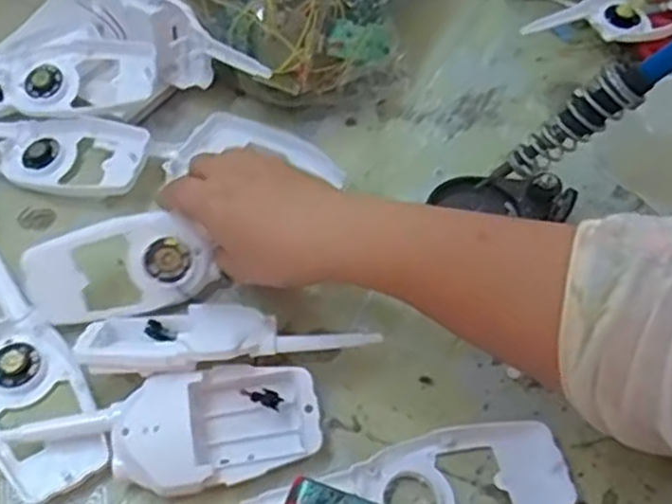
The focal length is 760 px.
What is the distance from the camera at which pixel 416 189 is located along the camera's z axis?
0.537m

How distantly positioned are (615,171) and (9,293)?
0.406 metres

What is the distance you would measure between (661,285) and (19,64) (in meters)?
0.460

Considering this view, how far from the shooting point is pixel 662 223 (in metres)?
0.360

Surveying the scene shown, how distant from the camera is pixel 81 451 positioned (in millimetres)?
416

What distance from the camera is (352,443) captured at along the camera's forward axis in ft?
1.383

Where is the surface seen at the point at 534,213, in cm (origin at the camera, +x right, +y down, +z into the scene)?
(13.3, -2.6, 51.0)

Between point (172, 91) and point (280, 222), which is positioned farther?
point (172, 91)

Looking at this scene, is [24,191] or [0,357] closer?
[0,357]

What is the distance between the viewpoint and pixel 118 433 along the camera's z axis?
0.397 meters

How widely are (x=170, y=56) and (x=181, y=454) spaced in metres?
0.307

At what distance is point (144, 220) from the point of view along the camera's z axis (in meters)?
0.455

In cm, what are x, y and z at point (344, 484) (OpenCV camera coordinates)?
(0.4, 12.1, 39.7)

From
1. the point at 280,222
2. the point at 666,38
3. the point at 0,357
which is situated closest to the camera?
the point at 280,222

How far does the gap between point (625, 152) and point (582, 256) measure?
0.691ft

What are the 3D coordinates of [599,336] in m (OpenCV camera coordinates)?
(0.117, 0.038, 0.338)

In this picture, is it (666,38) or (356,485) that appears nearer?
(356,485)

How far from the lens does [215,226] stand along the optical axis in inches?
16.22

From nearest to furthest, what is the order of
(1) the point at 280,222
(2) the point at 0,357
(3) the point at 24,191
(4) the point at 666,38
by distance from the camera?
(1) the point at 280,222 → (2) the point at 0,357 → (3) the point at 24,191 → (4) the point at 666,38

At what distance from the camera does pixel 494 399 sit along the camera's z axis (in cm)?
43.8

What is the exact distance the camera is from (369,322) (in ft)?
1.542

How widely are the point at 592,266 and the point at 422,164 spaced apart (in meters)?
0.219

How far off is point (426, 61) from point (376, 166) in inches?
4.74
